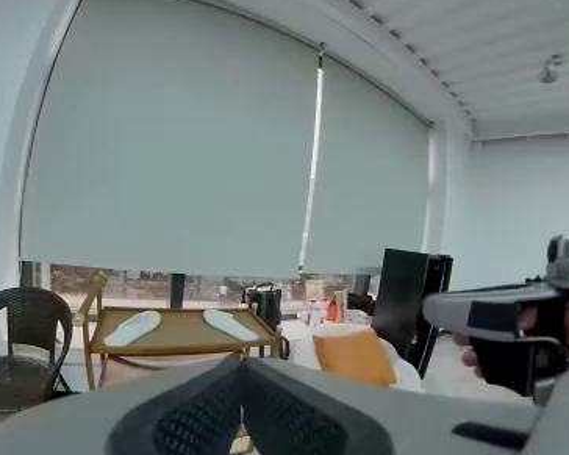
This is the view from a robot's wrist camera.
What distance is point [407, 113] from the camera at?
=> about 2.495 m
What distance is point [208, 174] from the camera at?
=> about 1.318 m
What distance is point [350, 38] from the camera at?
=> about 1.730 m
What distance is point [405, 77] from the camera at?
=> about 2.149 m
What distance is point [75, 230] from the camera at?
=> about 0.926 m
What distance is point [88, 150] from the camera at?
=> about 0.945 m
